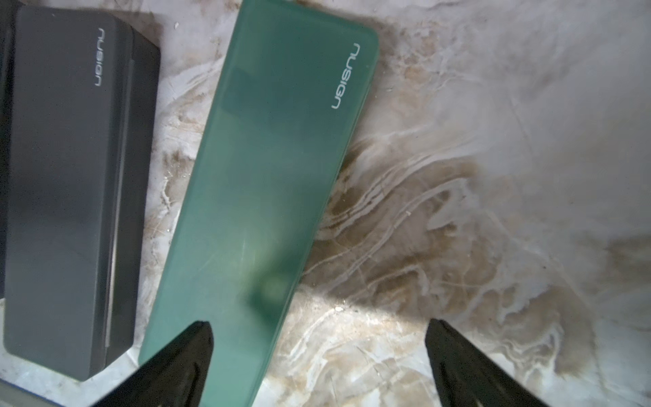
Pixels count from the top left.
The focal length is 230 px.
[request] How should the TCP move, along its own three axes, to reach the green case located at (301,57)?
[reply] 10 mm to the left, 97 mm up and 57 mm forward
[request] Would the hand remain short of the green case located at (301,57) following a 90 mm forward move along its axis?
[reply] Nope
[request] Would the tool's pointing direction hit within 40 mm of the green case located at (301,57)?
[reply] Nope
